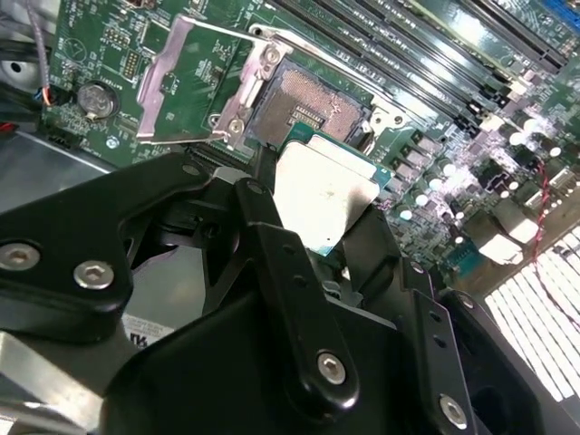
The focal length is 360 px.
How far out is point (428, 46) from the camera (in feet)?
0.62

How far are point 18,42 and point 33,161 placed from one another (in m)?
0.07

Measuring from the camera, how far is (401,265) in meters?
0.12

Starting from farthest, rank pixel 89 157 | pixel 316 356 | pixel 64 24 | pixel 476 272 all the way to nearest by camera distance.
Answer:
pixel 476 272, pixel 89 157, pixel 64 24, pixel 316 356

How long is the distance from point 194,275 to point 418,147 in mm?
154

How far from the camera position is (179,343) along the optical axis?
0.201 feet

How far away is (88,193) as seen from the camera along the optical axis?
78mm

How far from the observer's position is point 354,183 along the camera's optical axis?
0.468ft

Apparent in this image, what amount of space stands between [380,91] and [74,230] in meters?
0.18

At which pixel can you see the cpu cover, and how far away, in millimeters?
[192, 76], 204 millimeters

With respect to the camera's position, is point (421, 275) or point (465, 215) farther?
point (465, 215)

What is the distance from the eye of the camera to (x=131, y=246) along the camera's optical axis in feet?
0.28

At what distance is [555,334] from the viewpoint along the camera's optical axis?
19.4cm

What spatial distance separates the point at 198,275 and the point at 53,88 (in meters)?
0.14

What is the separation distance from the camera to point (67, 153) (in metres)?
0.23

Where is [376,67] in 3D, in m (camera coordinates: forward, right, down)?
(0.195, 0.048, -0.081)

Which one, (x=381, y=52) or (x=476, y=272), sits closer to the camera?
(x=381, y=52)

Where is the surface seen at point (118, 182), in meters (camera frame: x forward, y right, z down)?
(0.085, -0.041, -0.008)
